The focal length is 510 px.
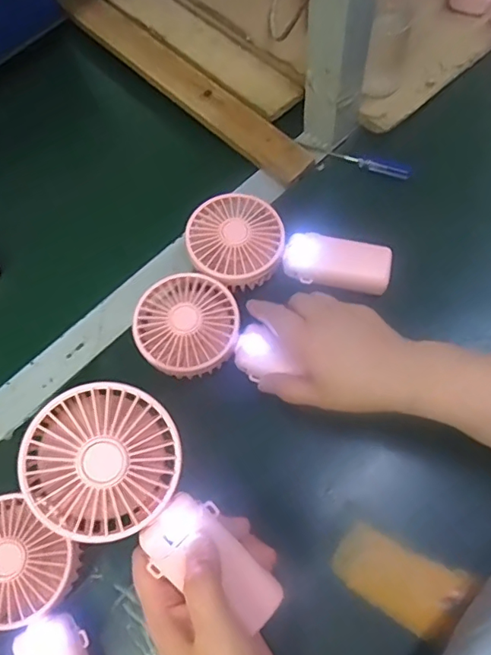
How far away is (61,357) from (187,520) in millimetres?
229

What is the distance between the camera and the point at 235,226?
0.455 m

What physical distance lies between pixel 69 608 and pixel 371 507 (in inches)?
9.44

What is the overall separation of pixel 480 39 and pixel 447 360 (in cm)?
40.9

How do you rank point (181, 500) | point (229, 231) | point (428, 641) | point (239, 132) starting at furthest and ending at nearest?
1. point (239, 132)
2. point (229, 231)
3. point (428, 641)
4. point (181, 500)

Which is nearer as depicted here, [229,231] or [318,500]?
[318,500]

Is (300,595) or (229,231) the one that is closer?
(300,595)

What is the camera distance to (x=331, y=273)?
0.454m

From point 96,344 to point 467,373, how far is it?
0.313 m

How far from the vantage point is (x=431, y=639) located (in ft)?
1.167

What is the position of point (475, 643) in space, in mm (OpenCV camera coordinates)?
(119, 164, 260)

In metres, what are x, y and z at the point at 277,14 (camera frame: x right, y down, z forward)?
(0.036, -0.353, 0.585)

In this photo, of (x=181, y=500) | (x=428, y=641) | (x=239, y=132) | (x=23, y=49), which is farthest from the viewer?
(x=23, y=49)

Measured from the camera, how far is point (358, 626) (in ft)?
1.194

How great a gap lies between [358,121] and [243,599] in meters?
0.460

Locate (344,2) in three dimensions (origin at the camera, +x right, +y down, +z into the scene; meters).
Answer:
(0.077, -0.252, 0.403)

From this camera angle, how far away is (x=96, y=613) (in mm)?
378

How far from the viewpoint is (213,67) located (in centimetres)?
59.2

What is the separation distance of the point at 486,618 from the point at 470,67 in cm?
53.1

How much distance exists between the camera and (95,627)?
1.227 ft

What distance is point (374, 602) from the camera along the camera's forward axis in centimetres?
36.9

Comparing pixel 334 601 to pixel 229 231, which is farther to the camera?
pixel 229 231

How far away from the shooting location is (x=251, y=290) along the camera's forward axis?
475 millimetres
